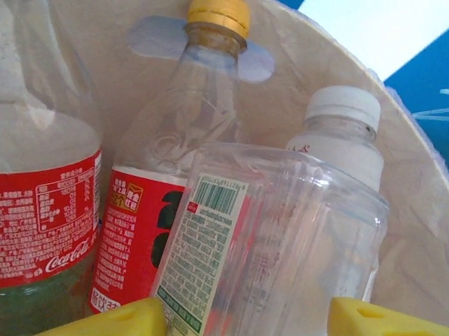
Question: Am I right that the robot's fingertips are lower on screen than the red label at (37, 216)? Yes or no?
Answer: Yes.

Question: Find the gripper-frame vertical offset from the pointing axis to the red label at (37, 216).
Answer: Up: 2.1 cm.

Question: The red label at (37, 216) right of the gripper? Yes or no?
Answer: No.

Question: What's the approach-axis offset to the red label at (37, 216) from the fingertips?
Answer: 2.1 cm.

